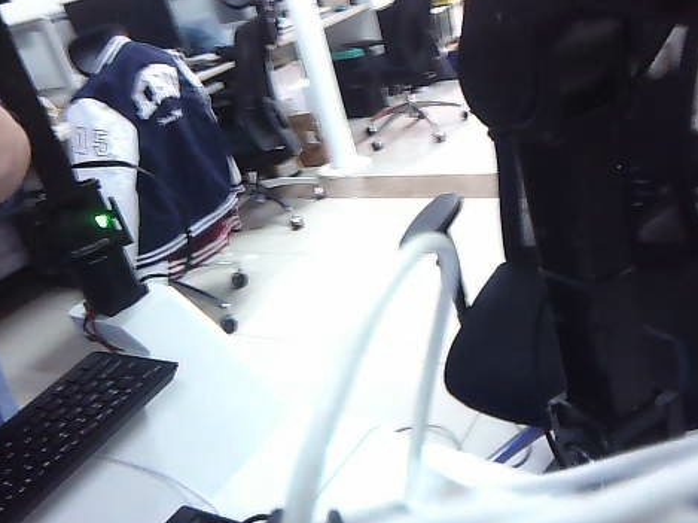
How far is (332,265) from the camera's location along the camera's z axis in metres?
2.445

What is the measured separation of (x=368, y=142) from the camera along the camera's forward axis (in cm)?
341.4

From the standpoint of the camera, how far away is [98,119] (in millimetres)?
1473

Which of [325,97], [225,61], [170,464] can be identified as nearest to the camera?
[170,464]

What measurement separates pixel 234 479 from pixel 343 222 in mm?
2159

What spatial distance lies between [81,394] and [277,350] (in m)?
1.418

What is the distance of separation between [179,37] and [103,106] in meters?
0.948

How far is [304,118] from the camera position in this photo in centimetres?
304.2

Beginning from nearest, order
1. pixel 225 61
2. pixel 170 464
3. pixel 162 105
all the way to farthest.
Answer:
pixel 170 464, pixel 162 105, pixel 225 61

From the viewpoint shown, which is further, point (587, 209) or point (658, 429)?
point (658, 429)

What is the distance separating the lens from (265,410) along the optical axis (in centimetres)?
68.9

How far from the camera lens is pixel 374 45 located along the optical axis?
3.346 m

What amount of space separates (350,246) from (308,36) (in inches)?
38.20

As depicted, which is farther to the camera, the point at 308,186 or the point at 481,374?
the point at 308,186

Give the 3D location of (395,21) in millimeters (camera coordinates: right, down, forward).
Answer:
(224, -1159, 3270)

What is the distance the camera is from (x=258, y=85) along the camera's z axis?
2447mm

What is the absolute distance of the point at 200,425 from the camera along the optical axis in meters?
0.663

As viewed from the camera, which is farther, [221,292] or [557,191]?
[221,292]

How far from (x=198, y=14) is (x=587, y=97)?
2398 mm

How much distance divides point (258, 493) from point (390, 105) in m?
3.045

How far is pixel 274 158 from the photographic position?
2.483 m

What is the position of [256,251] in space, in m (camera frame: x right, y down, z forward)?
(-0.367, -0.042, 2.707)

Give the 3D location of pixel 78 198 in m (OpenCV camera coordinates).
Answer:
(-0.252, -0.058, 0.645)
